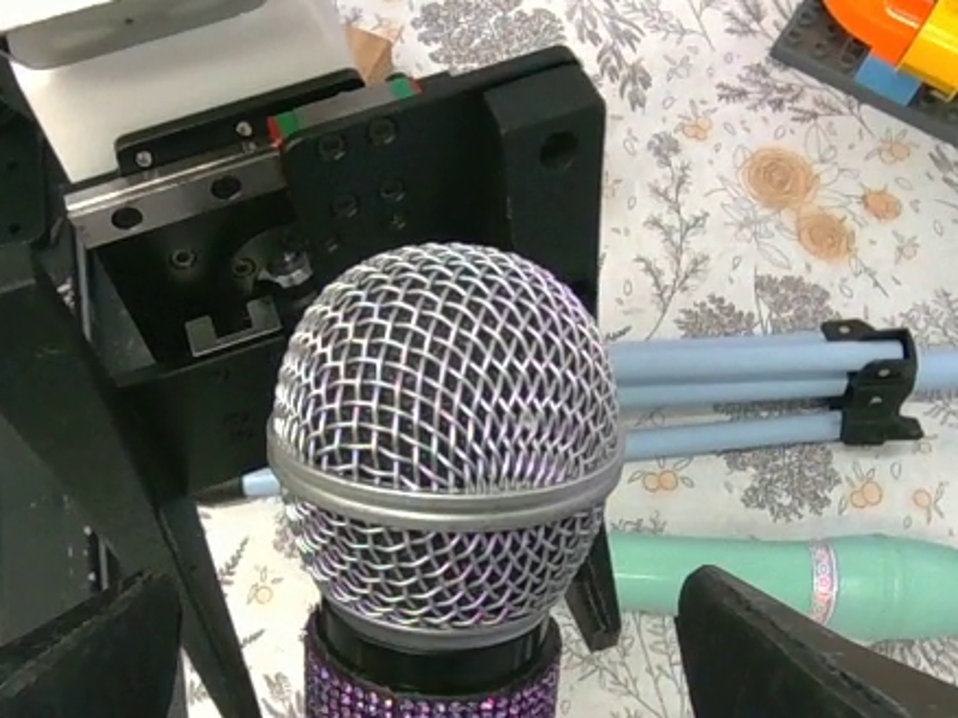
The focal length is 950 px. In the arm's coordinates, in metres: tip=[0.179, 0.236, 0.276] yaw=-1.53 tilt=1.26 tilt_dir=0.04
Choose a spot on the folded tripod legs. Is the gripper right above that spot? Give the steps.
Folded tripod legs: at (790, 373)
Where the gripper would land: (428, 586)
Offset right in the image: about 0.160 m
Offset up in the image: about 0.159 m
Image right, in the arm's axes = (cos(yaw), sin(yaw)) = (cos(-1.53), sin(-1.53)) = (0.041, -0.999)
Image up, in the arm's axes = (-sin(yaw), cos(yaw)) = (0.999, 0.041)
Move = offset right * image right + offset up * image up = 0.160 * (0.041, -0.999) + 0.159 * (0.999, 0.041) = (0.165, -0.153) m
Target = tip + move = (0.179, 0.236) + (0.165, -0.153) = (0.344, 0.083) m
Length of the move = sqrt(0.165^2 + (-0.153)^2) = 0.225 m
Lined up (within 0.02 m)? 0.225 >= 0.02, so no
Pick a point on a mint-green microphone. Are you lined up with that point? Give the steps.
Mint-green microphone: at (810, 583)
Where the gripper would land: (428, 586)
Offset right in the image: about 0.157 m
Offset up in the image: about 0.064 m
Image right, in the arm's axes = (cos(yaw), sin(yaw)) = (cos(-1.53), sin(-1.53)) = (0.041, -0.999)
Image up, in the arm's axes = (-sin(yaw), cos(yaw)) = (0.999, 0.041)
Move = offset right * image right + offset up * image up = 0.157 * (0.041, -0.999) + 0.064 * (0.999, 0.041) = (0.070, -0.154) m
Target = tip + move = (0.179, 0.236) + (0.070, -0.154) = (0.249, 0.082) m
Length of the move = sqrt(0.070^2 + (-0.154)^2) = 0.169 m
Lined up (within 0.02 m)? 0.169 >= 0.02, so no
